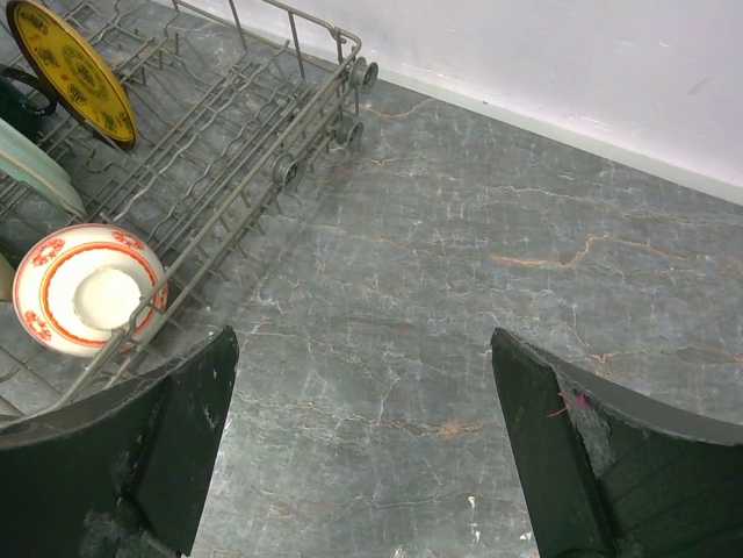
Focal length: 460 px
Jaw opening for the red-and-white bowl located at (84, 279)? Give it in mm.
91 millimeters
closer one? the red-and-white bowl located at (84, 279) / the yellow-patterned plate located at (63, 58)
the red-and-white bowl
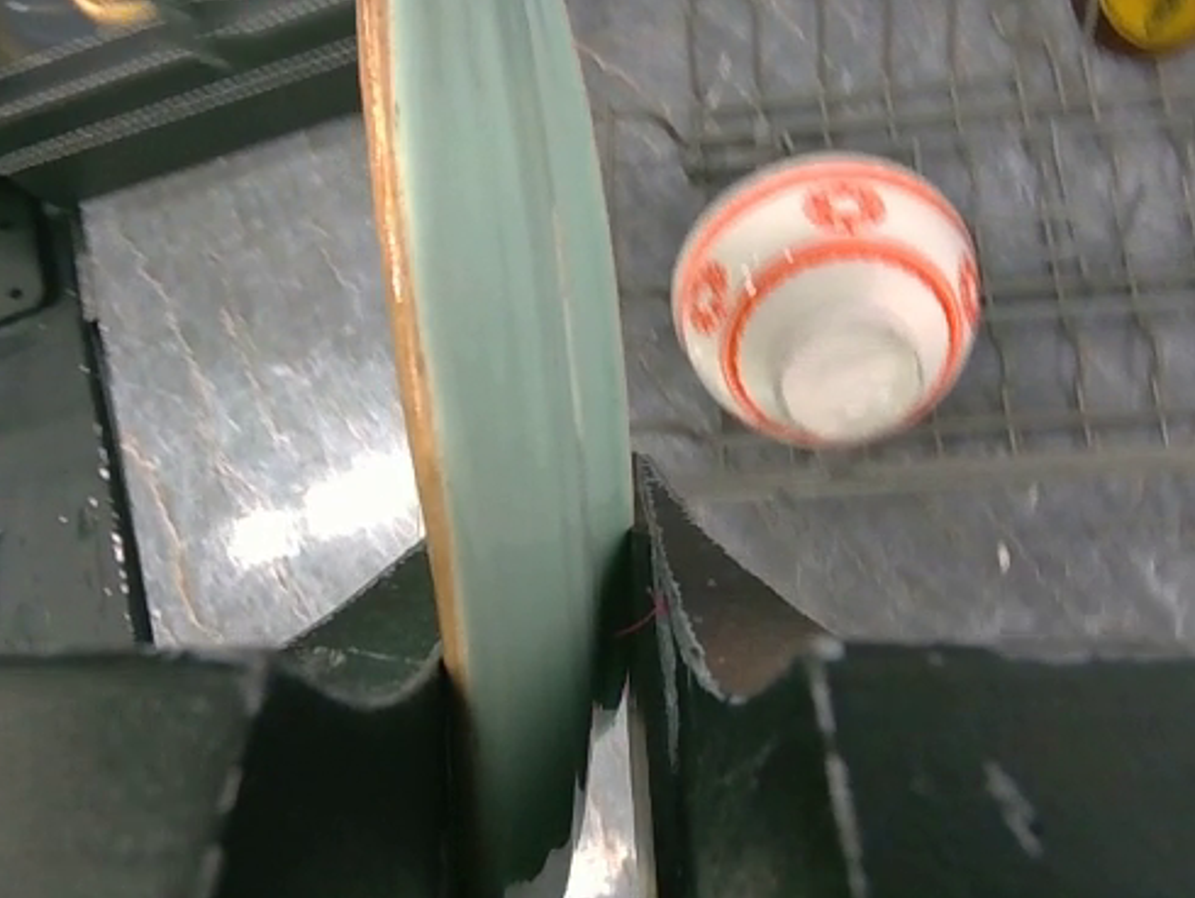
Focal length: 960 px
Jaw opening for the small red-and-white bowl located at (825, 286)? Give it in mm.
106 millimeters
closer one? the small red-and-white bowl located at (825, 286) / the dish rack located at (1166, 213)
the small red-and-white bowl
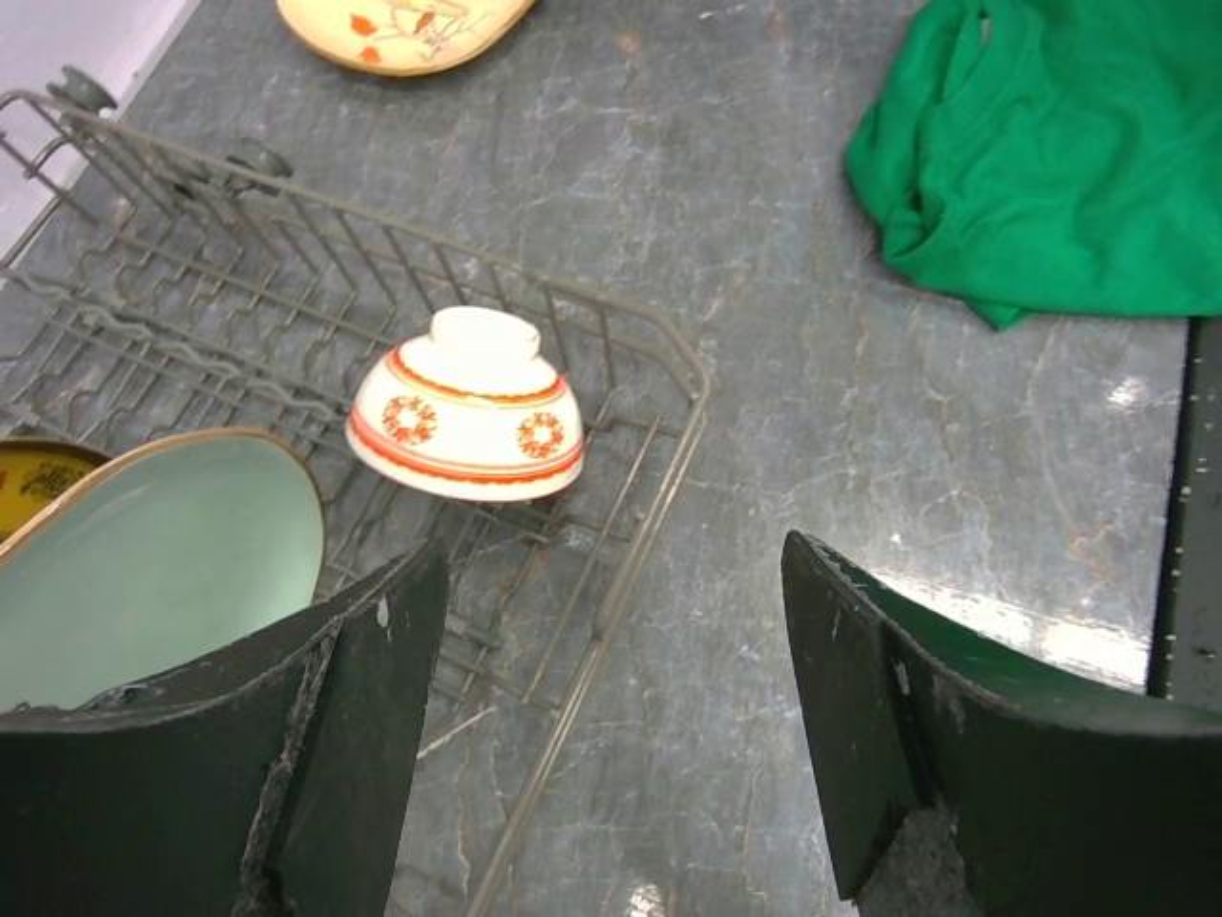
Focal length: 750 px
Jaw opening for the bowl located at (464, 415)? Give it in mm.
99 millimeters
closer one? the cloth located at (1033, 161) / the yellow-patterned plate located at (375, 37)
the cloth
